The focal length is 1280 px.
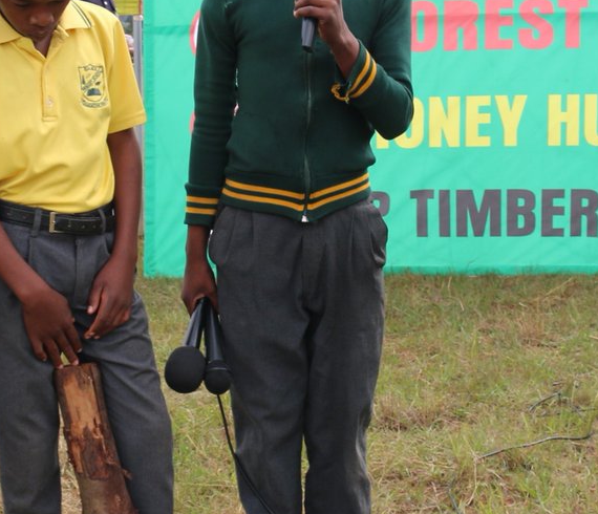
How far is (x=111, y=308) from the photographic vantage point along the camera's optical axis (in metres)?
2.88

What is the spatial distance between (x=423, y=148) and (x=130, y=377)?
448cm

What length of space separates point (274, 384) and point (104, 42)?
3.08ft

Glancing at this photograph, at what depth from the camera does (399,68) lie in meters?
3.14

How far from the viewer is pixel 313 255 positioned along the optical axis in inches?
122

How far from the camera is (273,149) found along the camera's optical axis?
3.07 meters

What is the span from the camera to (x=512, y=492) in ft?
14.1

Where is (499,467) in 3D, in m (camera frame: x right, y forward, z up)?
(0.70, 4.49, -0.73)

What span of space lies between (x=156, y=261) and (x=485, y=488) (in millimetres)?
3420

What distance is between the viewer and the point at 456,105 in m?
7.24

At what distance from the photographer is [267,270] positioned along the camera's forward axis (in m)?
3.11

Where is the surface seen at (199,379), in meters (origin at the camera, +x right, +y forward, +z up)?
(-0.23, 3.00, -0.29)

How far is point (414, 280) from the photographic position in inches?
281

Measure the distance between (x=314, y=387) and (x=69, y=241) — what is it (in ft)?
2.50

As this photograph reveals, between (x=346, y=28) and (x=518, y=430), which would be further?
(x=518, y=430)

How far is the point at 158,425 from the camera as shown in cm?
303

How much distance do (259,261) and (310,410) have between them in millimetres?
430

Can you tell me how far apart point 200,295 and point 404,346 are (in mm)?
2826

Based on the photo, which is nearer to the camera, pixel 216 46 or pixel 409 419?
pixel 216 46

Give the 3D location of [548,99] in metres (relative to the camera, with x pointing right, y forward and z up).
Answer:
(1.38, 7.23, 0.87)

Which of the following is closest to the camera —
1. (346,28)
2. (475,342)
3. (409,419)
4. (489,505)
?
(346,28)

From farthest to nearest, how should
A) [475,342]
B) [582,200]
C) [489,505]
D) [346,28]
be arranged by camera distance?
[582,200] > [475,342] > [489,505] > [346,28]
